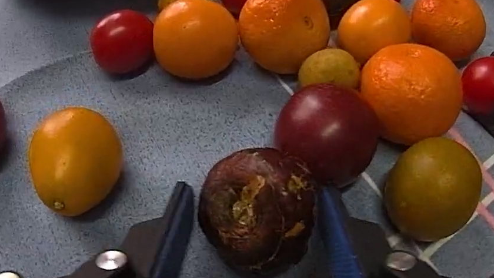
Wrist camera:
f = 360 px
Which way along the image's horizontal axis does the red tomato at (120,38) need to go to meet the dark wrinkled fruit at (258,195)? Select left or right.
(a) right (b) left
(a)
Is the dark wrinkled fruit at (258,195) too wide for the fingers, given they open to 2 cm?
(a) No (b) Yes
(b)
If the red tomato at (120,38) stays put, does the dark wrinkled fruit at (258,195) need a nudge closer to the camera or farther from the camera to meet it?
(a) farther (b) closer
(a)
